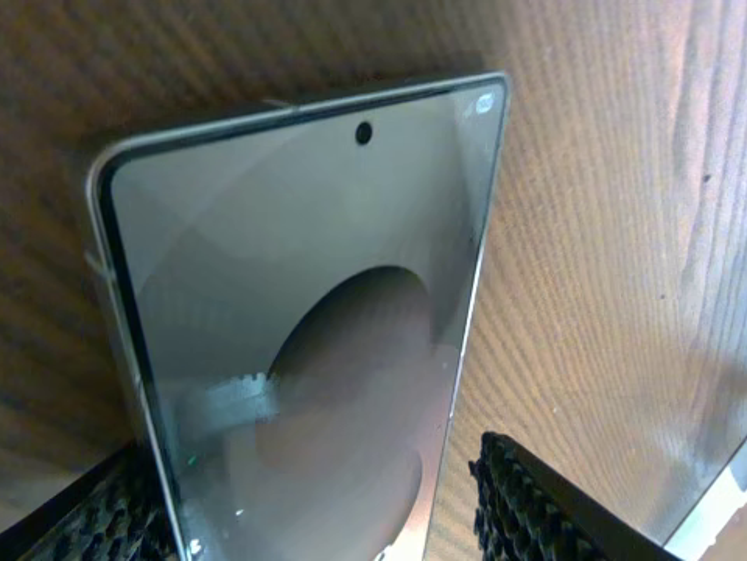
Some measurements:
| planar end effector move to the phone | 0.6 cm to the left, then 4.7 cm up |
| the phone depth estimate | 7.7 cm |
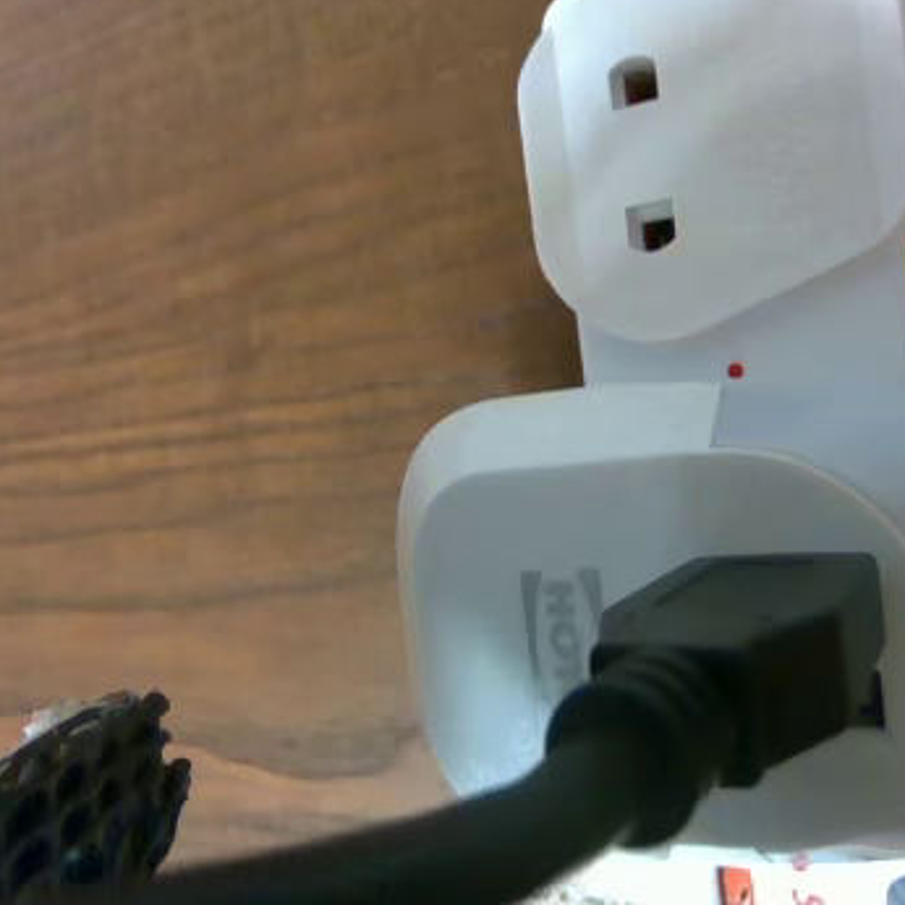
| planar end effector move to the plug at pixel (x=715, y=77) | 1.9 cm to the right, then 6.8 cm up |
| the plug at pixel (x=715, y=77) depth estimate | 10.1 cm |
